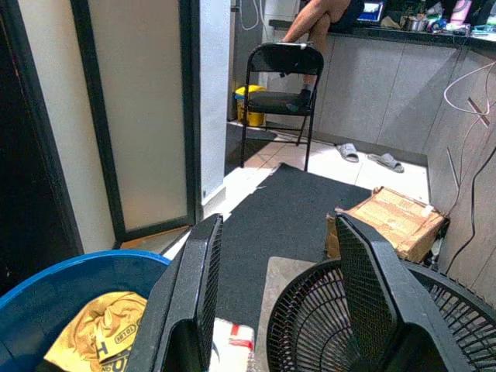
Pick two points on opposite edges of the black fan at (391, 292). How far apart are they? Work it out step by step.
Actual size ~ 23.3 cm
Edges: (282, 294), (471, 292)
Size in pixels = sqrt((471 - 282)**2 + (294 - 292)**2) = 189 px
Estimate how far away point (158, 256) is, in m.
0.518
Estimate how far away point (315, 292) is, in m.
0.443
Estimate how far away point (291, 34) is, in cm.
171.5
